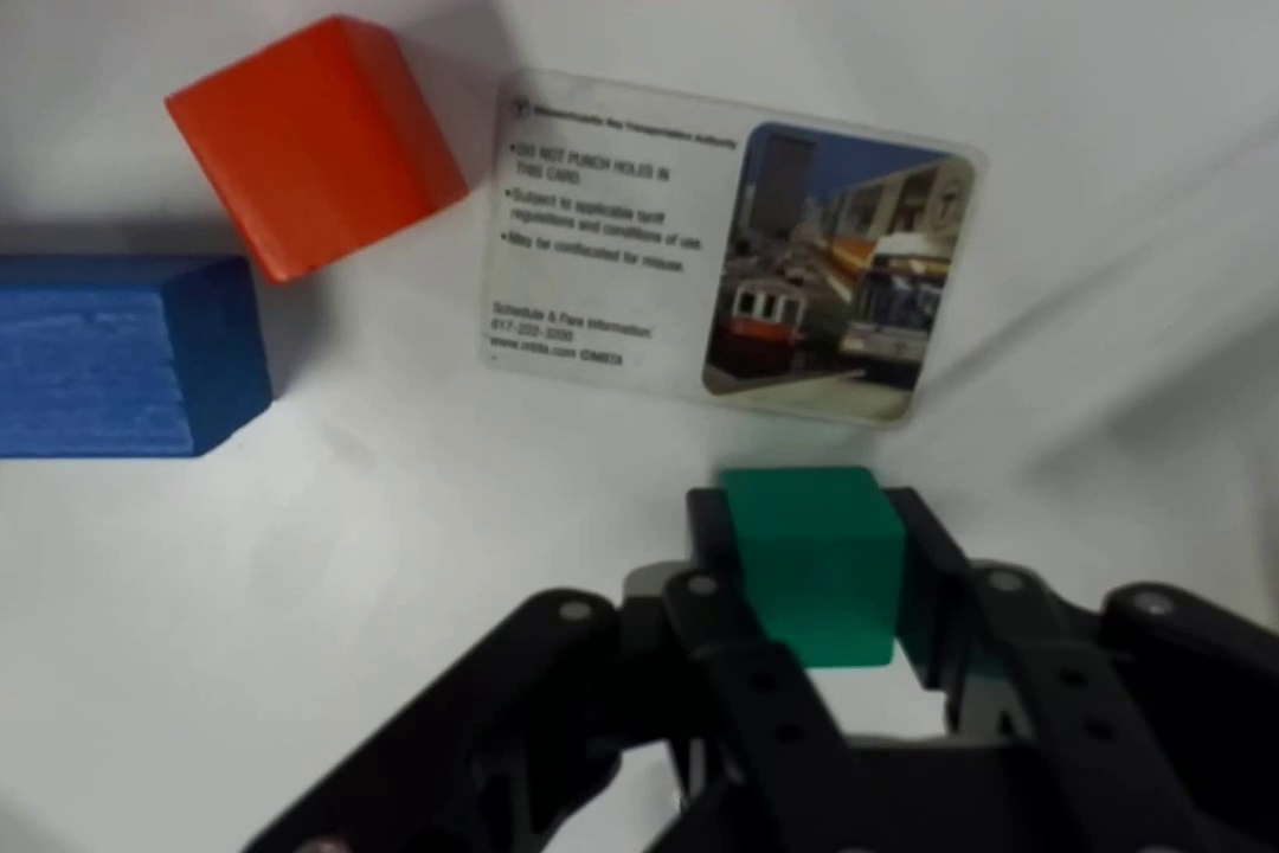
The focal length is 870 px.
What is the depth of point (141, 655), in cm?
19.2
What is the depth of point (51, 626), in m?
0.189
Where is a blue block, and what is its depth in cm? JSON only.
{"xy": [60, 353], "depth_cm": 13.4}
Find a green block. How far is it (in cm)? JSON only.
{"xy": [818, 528], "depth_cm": 14.9}
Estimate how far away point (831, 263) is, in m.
0.157
